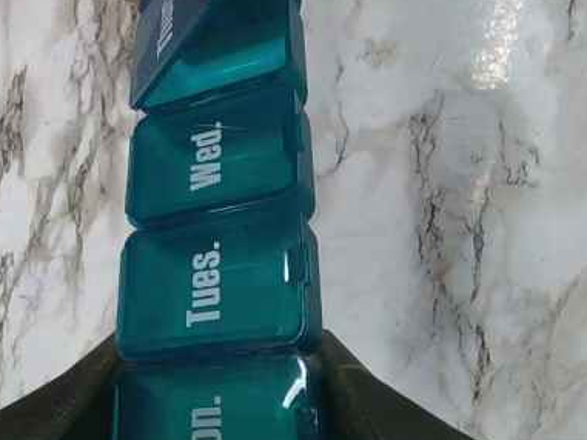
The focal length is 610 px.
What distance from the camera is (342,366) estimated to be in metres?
0.112

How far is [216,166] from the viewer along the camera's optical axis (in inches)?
4.85

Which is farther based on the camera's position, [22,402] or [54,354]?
[54,354]

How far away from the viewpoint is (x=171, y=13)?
136 mm

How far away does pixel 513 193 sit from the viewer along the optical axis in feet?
0.835

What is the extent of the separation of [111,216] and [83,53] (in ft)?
0.351

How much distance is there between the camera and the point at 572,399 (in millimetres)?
232

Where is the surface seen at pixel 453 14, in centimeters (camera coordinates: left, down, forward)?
(-7.0, -9.0, 27.8)

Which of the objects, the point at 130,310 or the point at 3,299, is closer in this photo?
the point at 130,310

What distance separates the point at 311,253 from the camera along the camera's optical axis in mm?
115

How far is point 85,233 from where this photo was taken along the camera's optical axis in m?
0.343

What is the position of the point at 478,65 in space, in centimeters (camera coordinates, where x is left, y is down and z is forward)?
(-7.9, -6.6, 27.0)

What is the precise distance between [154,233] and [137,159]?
0.76 inches

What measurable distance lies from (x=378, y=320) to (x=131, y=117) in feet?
0.599

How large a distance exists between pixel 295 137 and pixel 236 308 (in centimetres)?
3.6

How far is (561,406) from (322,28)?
20.1 cm

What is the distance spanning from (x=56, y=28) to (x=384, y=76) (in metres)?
0.221

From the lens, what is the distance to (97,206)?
1.127ft

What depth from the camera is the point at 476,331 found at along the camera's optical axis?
0.820 ft

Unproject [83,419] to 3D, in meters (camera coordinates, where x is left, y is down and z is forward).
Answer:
(0.034, 0.032, 0.092)

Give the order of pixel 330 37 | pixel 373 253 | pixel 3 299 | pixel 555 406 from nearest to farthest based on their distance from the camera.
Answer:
pixel 555 406
pixel 373 253
pixel 330 37
pixel 3 299

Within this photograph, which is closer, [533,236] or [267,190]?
[267,190]

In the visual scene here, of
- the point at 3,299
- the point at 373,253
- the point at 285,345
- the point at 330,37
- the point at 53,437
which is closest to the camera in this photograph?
the point at 53,437
